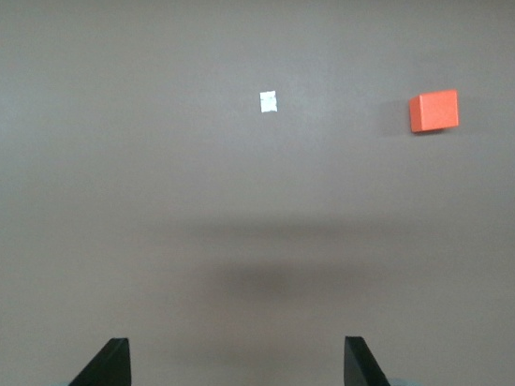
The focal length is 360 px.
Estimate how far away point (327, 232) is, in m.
0.57
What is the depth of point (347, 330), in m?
0.59
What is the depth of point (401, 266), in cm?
56.5
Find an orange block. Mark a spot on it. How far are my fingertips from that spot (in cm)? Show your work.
Where the fingertips would meet: at (238, 343), depth ≈ 16.4 cm
Orange block: at (434, 111), depth ≈ 48.9 cm
Ahead = object depth - fingertip depth = 48.9 - 16.4 = 32.5 cm
Right of the fingertips ≈ 24.4 cm
Down from the fingertips ≈ -19.2 cm
Distance = sqrt(ahead^2 + right^2 + down^2) = sqrt(32.5^2 + 24.4^2 + (-19.2)^2) = 44.9 cm
